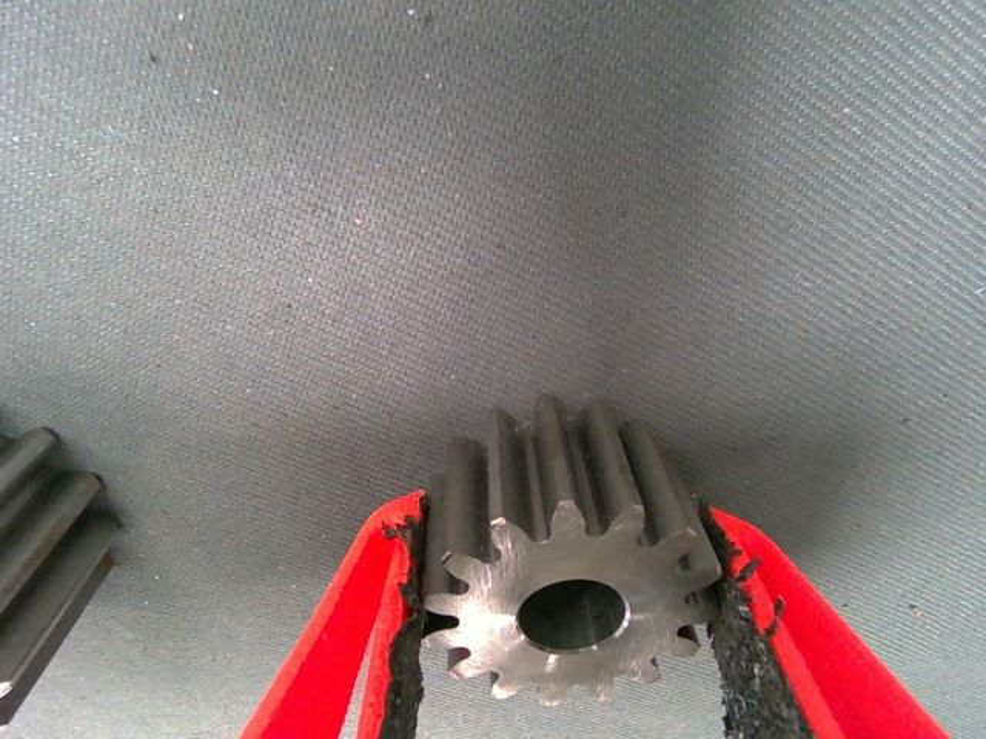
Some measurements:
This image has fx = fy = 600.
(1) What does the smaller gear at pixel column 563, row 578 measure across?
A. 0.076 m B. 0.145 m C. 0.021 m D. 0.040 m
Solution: D
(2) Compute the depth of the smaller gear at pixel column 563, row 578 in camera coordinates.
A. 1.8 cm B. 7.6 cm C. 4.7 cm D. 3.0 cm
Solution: B
